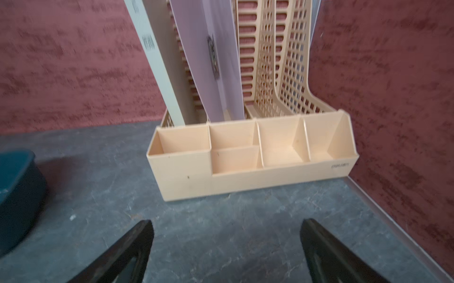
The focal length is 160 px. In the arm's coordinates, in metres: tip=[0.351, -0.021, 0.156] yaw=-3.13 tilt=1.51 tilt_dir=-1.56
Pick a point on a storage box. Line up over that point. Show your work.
Storage box: at (284, 150)
Going straight down, the gripper lands: below the picture
Gap right in the picture ≈ 0.109 m
Gap up in the picture ≈ 0.199 m
Picture right, in the arm's axes = (cos(yaw), sin(yaw)) = (cos(-3.13), sin(-3.13)) = (-1.000, -0.012)
Picture up, in the arm's axes = (-sin(yaw), cos(yaw)) = (0.012, -1.000)
Move = gap right × picture right + gap up × picture up = 0.109 × (-1.000, -0.012) + 0.199 × (0.012, -1.000) = (-0.107, -0.200) m
Target = tip + move = (0.351, -0.021) + (-0.107, -0.200) = (0.244, -0.221) m
Distance to move = √((-0.107)² + (-0.200)²) = 0.227 m
Lined up already (within 0.02 m)? 0.227 ≥ 0.02, so no
